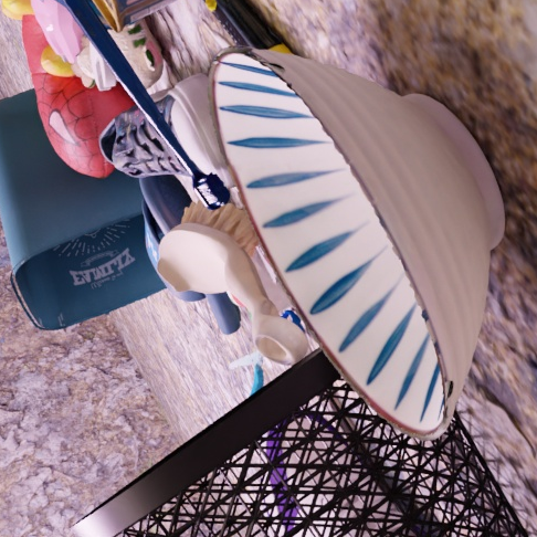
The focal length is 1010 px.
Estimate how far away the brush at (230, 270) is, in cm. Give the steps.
Edges: (161, 238), (310, 349)
Real span parallel to the image plane ≈ 11.3 cm
Span in the image = √((310 − 161)² + (349 − 238)²) = 186 px
Depth = focal length × real span ÷ span in the image = 1010 × 11.3 ÷ 186 = 61.4 cm
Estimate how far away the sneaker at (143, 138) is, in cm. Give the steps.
Edges: (100, 142), (219, 142)
Real span parallel to the image plane ≈ 9.1 cm
Span in the image = 219 − 100 = 119 px
Depth = focal length × real span ÷ span in the image = 1010 × 9.1 ÷ 119 = 77.2 cm
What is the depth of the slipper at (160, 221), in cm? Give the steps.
Edges: (155, 176), (225, 334)
Real span parallel to the image plane ≈ 15.7 cm
Span in the image = √((225 − 155)² + (334 − 176)²) = 173 px
Depth = focal length × real span ÷ span in the image = 1010 × 15.7 ÷ 173 = 91.7 cm
